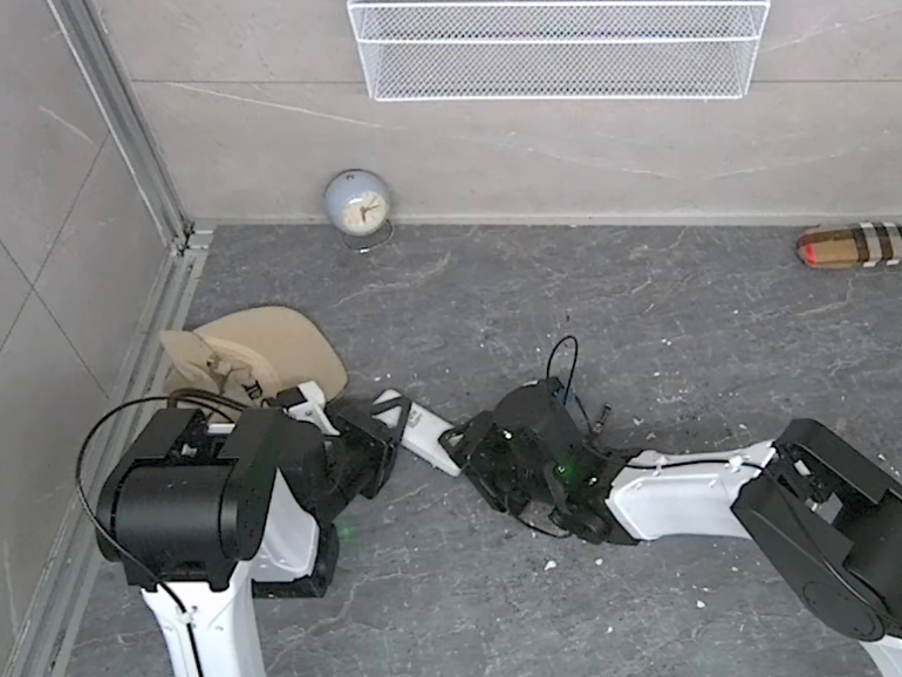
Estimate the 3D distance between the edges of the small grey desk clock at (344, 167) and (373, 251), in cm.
12.3
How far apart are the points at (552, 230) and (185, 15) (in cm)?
53.9
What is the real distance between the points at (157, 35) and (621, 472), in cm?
76.3
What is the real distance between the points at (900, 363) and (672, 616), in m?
0.455
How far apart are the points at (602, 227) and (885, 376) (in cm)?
43.0
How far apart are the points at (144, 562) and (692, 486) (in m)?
0.386
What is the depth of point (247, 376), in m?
1.045
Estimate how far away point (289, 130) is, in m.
1.140
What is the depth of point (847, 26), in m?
1.027
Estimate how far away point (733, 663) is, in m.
0.847
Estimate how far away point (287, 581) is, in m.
0.757
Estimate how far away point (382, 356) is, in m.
1.087
